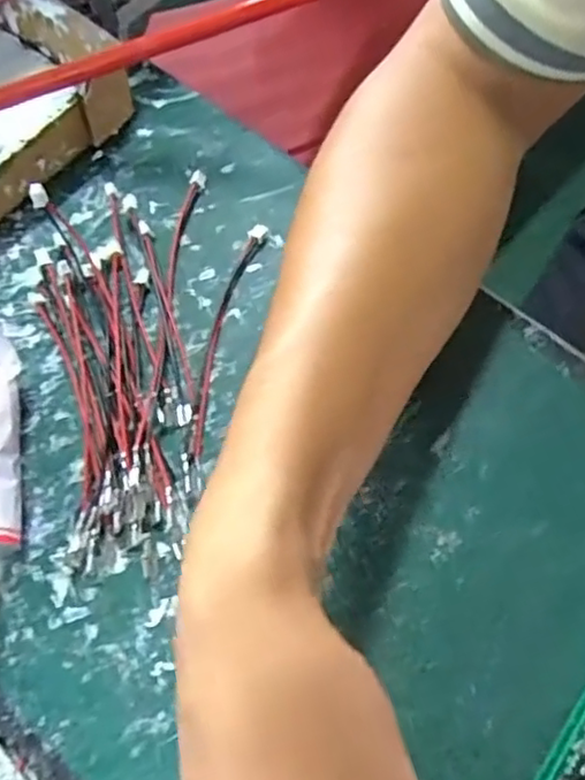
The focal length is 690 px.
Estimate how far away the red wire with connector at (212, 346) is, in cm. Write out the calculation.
Edge pixels: (258, 224), (186, 457)
Real size ~ 11.0 cm
Apparent size = sqrt((258 - 186)**2 + (457 - 224)**2) = 244 px
Depth = focal length * real size / apparent size = 690 * 11.0 / 244 = 31.1 cm
